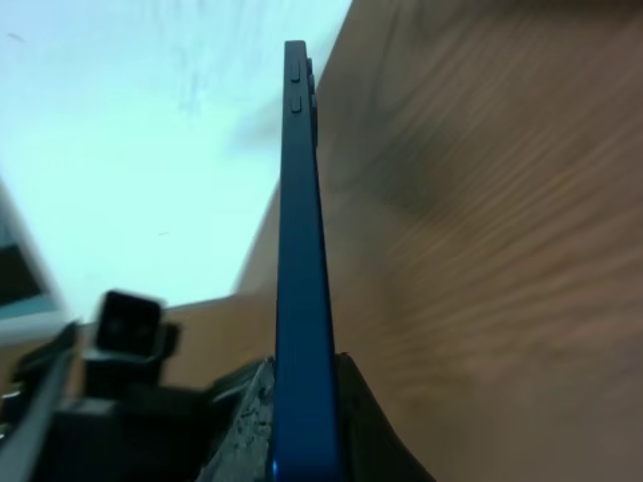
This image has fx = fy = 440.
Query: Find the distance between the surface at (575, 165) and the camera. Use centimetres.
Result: 24.6 centimetres
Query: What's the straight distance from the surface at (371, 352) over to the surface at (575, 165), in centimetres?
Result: 29.2 centimetres
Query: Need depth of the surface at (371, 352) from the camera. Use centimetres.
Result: 47.3 centimetres
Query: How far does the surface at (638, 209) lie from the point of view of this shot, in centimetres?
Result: 22.1 centimetres
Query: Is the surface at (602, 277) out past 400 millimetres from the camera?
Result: no
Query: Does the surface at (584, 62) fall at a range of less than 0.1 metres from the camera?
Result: no
